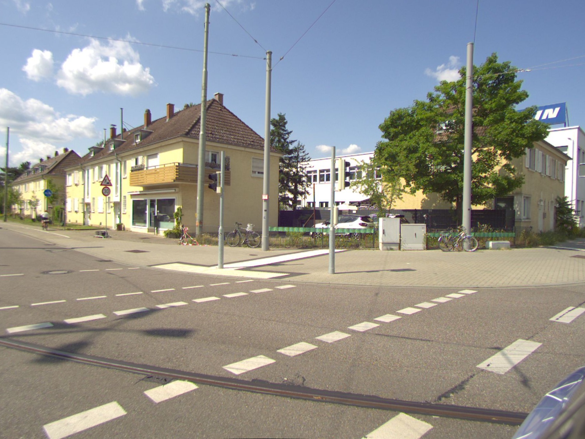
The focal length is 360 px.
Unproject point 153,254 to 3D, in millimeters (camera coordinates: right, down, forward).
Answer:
(-5612, 1339, 14239)

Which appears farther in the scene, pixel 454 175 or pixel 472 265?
pixel 454 175

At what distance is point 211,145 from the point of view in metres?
24.6

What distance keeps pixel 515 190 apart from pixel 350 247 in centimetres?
1174

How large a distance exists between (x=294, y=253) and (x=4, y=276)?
9.24 m

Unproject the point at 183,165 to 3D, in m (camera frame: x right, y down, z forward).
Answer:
(-6.76, -3.17, 21.91)

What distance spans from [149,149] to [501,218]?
76.4ft

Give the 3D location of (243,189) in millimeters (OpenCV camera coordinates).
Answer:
(-3674, -2150, 26764)

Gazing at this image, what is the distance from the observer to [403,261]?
12765 millimetres

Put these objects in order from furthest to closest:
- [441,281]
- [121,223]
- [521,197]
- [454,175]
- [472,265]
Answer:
[121,223], [521,197], [454,175], [472,265], [441,281]

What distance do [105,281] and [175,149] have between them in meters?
16.7

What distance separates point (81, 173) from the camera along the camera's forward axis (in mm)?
37478

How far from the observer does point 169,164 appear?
79.2 feet

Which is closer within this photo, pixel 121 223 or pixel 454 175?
pixel 454 175

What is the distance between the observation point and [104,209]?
1286 inches

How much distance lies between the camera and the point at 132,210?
2845cm

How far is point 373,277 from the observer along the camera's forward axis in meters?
9.68

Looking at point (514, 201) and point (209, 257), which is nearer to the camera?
point (209, 257)

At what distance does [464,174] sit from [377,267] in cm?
989

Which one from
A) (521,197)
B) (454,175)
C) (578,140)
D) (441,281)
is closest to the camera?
(441,281)

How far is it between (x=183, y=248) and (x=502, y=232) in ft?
48.9

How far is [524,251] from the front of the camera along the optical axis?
16.1 meters

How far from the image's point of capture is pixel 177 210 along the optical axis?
915 inches
